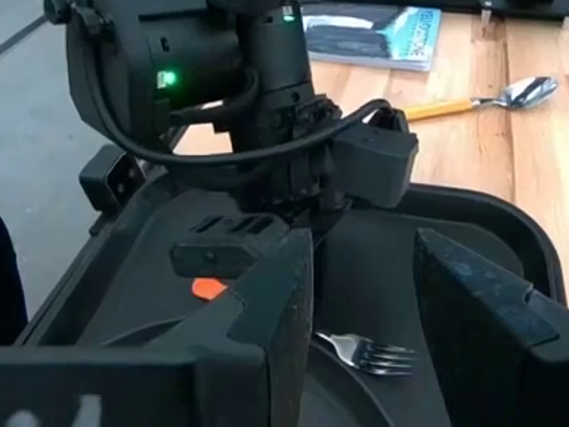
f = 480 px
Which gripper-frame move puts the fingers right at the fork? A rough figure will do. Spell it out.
right by three centimetres, then down by eighteen centimetres, then forward by sixteen centimetres
